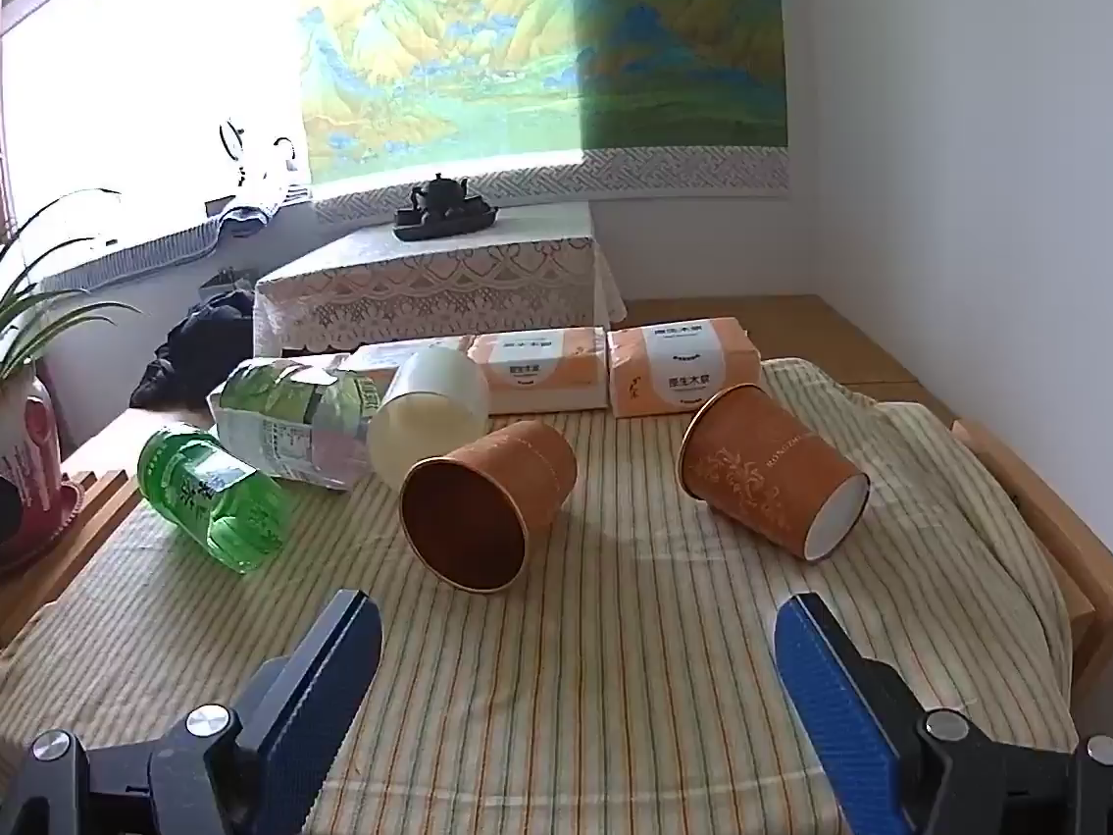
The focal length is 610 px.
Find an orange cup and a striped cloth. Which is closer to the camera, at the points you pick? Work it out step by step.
Orange cup: at (749, 457), depth ≈ 29.7 cm
Striped cloth: at (585, 741), depth ≈ 21.8 cm
Compare the depths: 21.8 < 29.7
Closer: striped cloth
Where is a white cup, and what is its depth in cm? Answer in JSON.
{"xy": [433, 408], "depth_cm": 35.2}
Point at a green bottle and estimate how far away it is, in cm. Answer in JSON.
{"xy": [216, 497], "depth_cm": 29.2}
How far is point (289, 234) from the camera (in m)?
1.732
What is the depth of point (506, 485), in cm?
27.4
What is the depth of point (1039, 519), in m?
0.335
